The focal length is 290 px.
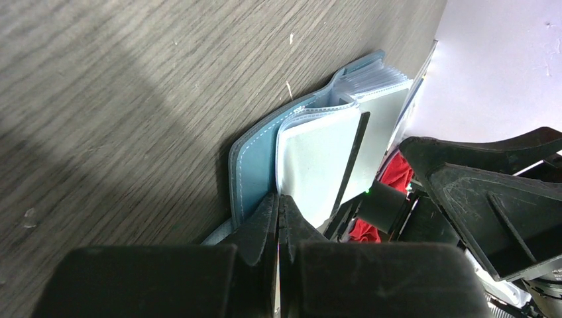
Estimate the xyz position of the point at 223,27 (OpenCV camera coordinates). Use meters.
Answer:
(-0.015, -0.036, 0.077)

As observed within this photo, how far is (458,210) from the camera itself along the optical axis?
0.17 m

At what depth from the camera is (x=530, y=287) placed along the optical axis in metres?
0.22

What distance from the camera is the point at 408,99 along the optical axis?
1.668 ft

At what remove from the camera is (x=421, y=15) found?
293mm

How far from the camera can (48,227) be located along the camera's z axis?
59 mm

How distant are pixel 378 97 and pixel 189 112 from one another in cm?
11.6

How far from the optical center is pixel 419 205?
0.37m

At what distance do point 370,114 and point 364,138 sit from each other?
0.060 ft

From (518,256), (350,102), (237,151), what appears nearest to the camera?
(237,151)

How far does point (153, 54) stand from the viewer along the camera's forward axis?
0.207 ft

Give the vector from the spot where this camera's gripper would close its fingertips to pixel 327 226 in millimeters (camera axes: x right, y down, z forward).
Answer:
(61, 65, 213)

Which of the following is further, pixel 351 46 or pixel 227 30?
pixel 351 46

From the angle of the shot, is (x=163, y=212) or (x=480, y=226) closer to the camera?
(x=163, y=212)

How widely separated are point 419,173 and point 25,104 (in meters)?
0.22

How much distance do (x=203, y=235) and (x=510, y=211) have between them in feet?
0.57

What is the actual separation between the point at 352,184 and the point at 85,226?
0.17 meters

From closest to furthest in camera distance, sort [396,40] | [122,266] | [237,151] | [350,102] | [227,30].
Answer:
[122,266], [227,30], [237,151], [350,102], [396,40]

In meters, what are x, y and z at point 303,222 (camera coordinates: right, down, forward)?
(0.008, 0.021, 0.096)

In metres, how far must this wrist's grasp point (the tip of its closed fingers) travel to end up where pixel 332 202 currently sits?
0.06

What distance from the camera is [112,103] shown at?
60mm

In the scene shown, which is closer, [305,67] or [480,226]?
[305,67]

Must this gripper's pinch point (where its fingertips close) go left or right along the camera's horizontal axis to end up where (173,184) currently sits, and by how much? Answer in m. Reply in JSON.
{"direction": "left", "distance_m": 0.030}

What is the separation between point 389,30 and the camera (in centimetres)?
21.3

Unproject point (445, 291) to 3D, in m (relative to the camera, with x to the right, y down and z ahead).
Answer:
(0.018, 0.014, 0.030)

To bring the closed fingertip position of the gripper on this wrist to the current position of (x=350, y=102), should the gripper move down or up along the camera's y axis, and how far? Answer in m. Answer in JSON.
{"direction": "up", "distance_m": 0.048}

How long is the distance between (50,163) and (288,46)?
0.08m
